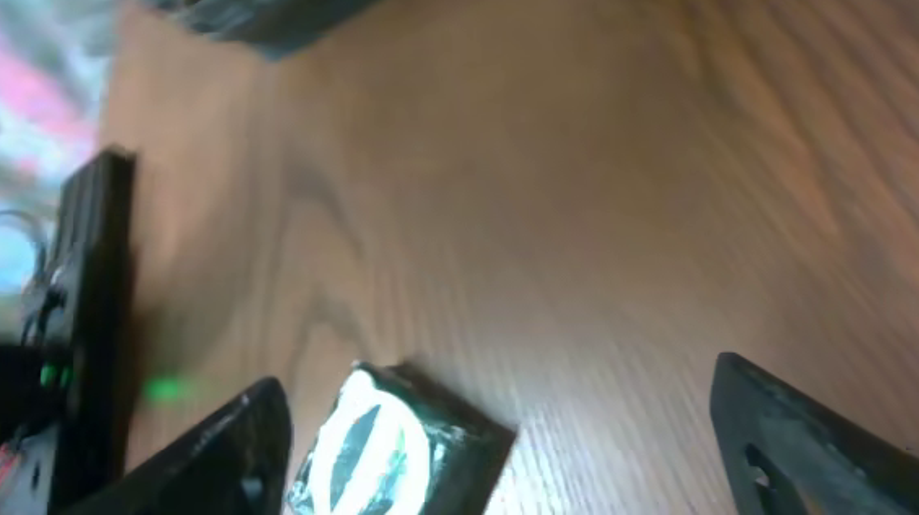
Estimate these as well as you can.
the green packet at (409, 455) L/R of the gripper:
left
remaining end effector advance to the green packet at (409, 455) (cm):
6.7
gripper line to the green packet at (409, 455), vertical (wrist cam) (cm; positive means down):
8.7
